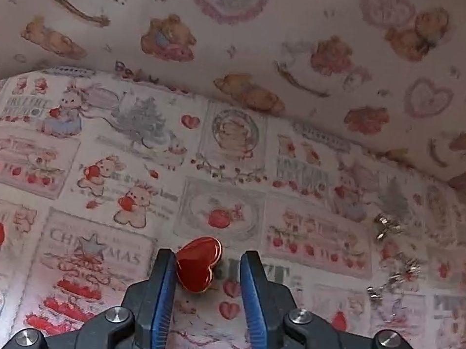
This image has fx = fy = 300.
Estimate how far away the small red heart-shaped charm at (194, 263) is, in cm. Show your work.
Real size ≈ 2.3 cm
Opposite edges: (185, 288), (205, 236)
Size in the image = sqrt((205 - 185)^2 + (288 - 236)^2) = 56 px
Depth = focal length * real size / size in the image = 300 * 2.3 / 56 = 12.3 cm
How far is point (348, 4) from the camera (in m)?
0.107
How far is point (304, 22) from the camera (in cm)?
12.2
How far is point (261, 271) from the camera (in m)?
0.099
